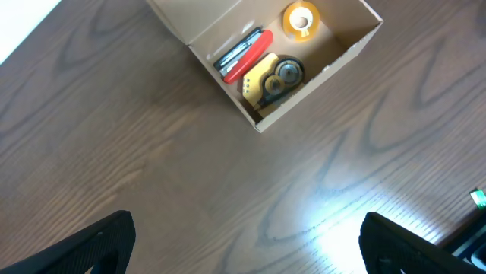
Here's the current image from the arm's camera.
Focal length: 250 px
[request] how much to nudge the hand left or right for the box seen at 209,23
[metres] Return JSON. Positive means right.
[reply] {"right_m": -0.04}
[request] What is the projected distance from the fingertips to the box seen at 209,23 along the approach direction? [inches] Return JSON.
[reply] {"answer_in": 11}
